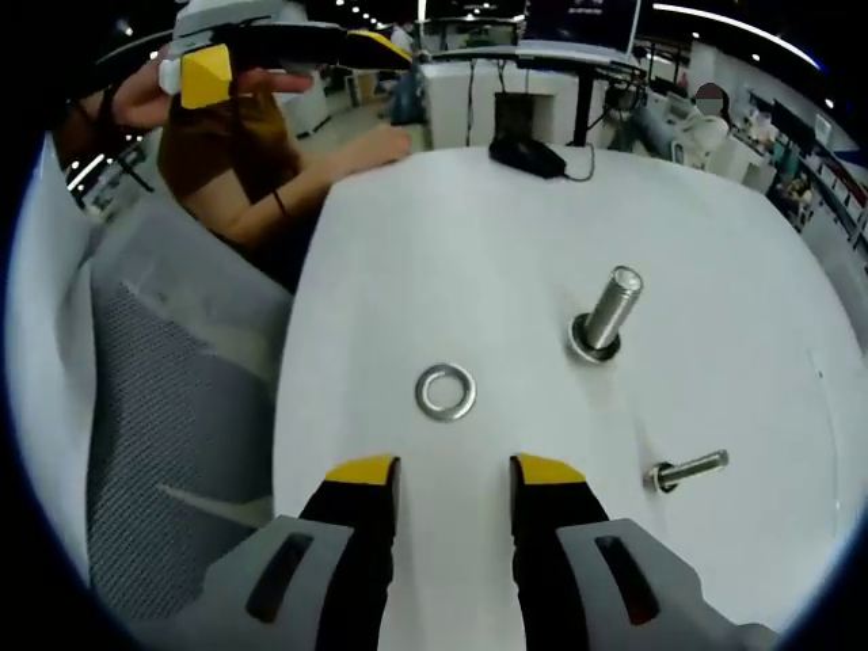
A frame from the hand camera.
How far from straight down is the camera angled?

36 deg.

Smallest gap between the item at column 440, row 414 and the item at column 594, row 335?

6 centimetres.

